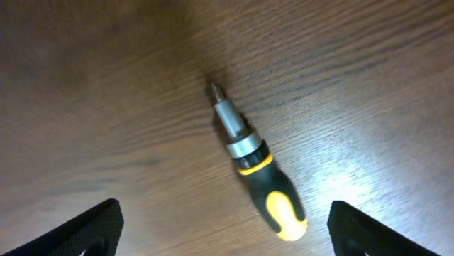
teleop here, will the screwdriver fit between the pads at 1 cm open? No.
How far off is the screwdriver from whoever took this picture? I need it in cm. 14.9
